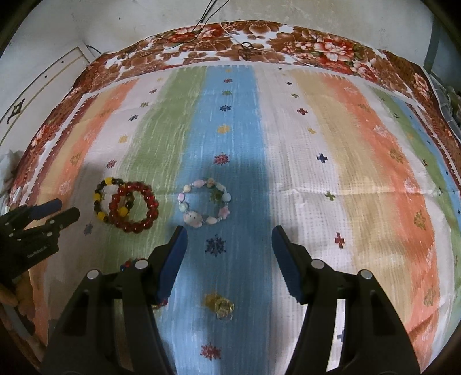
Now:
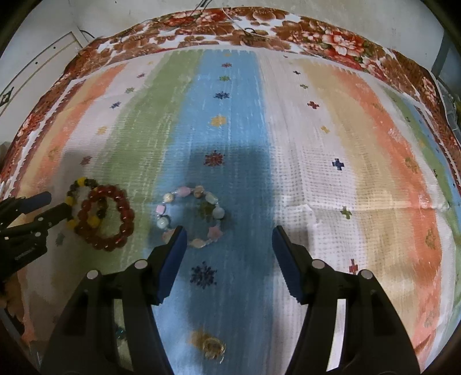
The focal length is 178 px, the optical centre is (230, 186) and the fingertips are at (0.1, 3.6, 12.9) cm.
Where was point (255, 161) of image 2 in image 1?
[253, 158]
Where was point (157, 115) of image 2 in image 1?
[172, 126]
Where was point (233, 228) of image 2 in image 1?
[238, 208]
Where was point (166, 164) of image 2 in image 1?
[183, 164]
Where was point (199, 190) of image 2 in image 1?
[211, 182]
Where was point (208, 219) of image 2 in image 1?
[218, 203]
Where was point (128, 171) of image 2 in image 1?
[151, 170]
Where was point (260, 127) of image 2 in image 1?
[257, 131]
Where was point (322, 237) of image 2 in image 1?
[308, 213]
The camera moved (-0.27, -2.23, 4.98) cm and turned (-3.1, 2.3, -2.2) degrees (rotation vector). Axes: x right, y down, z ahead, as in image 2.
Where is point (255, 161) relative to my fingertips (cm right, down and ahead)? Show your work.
In image 1: (253, 158)
Lens distortion: too large to triangulate
Estimated depth ≈ 18.2 cm
Right of the camera = (x - centre x) * depth / focal length = (255 - 230) * 18.2 / 178 = 2.6 cm
Down from the camera = (y - centre y) * depth / focal length = (161 - 186) * 18.2 / 178 = -2.6 cm
From the fingertips = (right, down, depth) - fingertips = (2.6, -2.6, 18.2) - (0.1, 3.6, 12.9) = (2.5, -6.2, 5.3) cm
Would the fingertips close on that exact spot? no
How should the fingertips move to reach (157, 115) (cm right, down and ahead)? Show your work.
In image 1: (172, 126)
Lens distortion: too large to triangulate
Estimated depth ≈ 22.5 cm
Right of the camera ≈ -10.6 cm
Down from the camera ≈ -10.2 cm
From the fingertips = (right, down, depth) - fingertips = (-10.6, -10.2, 22.5) - (0.1, 3.6, 12.9) = (-10.7, -13.8, 9.6) cm
Would the fingertips close on that exact spot? no
